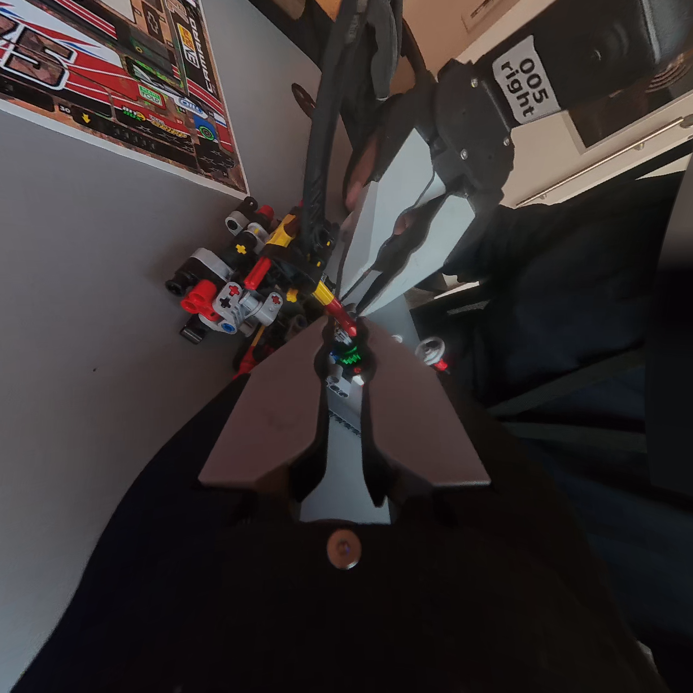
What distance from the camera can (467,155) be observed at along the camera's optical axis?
17.4 cm

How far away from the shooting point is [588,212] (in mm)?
313

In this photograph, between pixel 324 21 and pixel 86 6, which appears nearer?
pixel 86 6

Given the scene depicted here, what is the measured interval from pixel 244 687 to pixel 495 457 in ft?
0.199

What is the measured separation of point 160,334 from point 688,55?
297.2cm

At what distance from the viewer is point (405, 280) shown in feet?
0.550

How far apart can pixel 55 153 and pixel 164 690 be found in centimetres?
16.1

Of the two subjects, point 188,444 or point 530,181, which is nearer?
point 188,444

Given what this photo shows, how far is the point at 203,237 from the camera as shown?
14.5 cm

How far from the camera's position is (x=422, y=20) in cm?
400.3

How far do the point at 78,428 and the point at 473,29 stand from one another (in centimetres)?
592.7

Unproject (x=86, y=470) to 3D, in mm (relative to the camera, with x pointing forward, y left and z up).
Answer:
(89, 80, -38)

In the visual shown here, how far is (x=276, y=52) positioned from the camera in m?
0.257

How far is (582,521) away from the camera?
9.86 inches

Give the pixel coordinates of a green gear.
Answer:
(350,358)

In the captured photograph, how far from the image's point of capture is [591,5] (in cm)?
11.8

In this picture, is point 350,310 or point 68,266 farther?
point 350,310

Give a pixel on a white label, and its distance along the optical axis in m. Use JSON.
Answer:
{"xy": [523, 90], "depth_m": 0.165}

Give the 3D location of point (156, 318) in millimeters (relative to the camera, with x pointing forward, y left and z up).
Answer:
(118, 77, 11)
